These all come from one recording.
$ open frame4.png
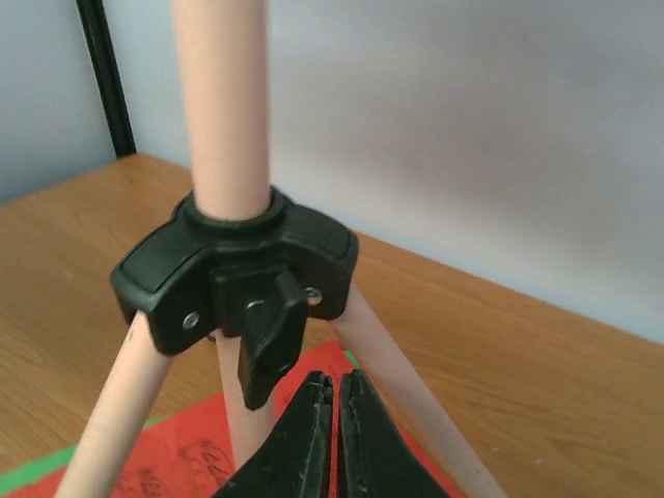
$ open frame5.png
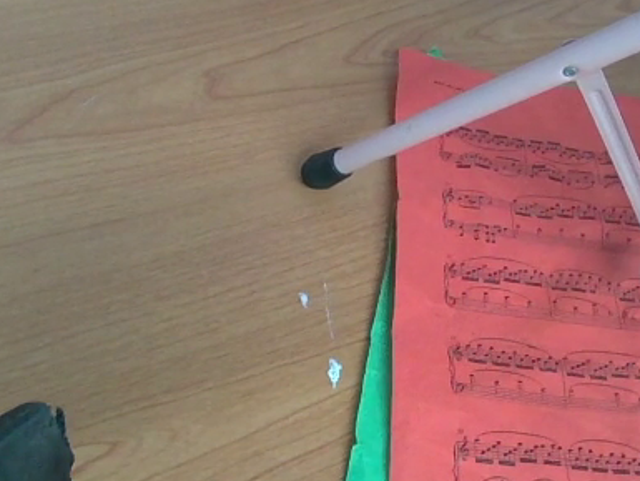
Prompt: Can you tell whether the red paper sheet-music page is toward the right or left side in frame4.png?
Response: left

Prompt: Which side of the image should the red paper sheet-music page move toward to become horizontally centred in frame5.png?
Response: left

